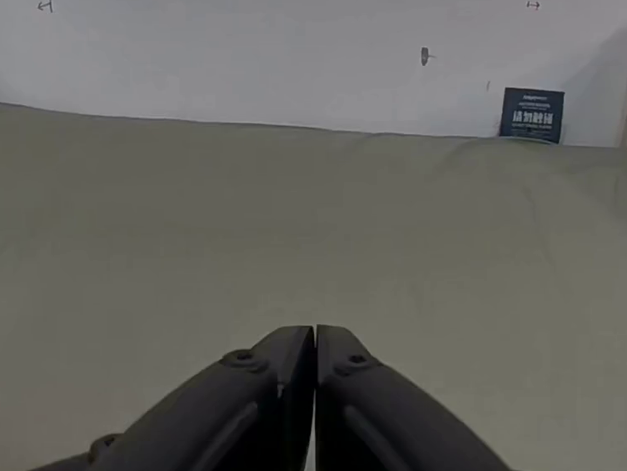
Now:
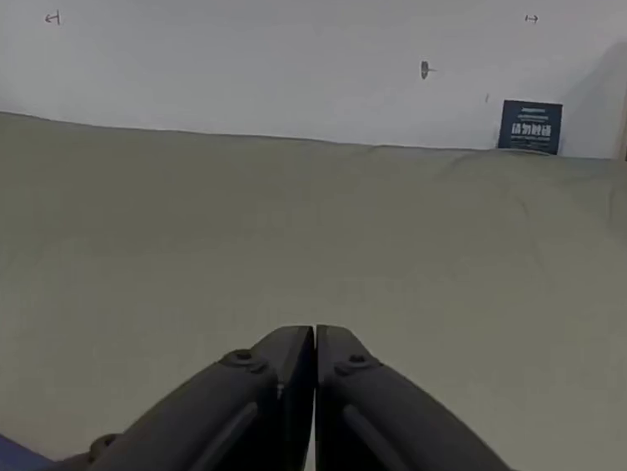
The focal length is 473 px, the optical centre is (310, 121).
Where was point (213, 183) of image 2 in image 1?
[209, 173]
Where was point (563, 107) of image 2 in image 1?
[565, 95]
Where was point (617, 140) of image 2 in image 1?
[620, 128]
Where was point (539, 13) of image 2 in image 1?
[540, 0]
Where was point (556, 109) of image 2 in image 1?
[558, 97]
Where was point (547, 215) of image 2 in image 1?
[551, 205]
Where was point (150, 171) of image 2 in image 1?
[144, 161]
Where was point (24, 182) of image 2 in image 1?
[15, 173]
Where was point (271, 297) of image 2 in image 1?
[269, 290]
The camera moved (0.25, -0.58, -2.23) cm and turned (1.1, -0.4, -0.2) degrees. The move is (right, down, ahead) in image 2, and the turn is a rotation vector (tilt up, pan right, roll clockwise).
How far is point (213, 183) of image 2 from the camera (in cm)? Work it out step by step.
Match in image 1: (209, 173)
Lens distortion: small
With the camera's turn undone = (209, 173) rotated by (-1.1, 0.4, 0.2) degrees = (212, 182)
Shift in x = 212 - 213 = -1 px, too small to triangulate
Estimated depth ~ 80.1 cm
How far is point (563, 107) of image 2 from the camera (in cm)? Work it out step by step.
Match in image 1: (565, 95)
Lens distortion: too large to triangulate
Estimated depth ~ 114.9 cm
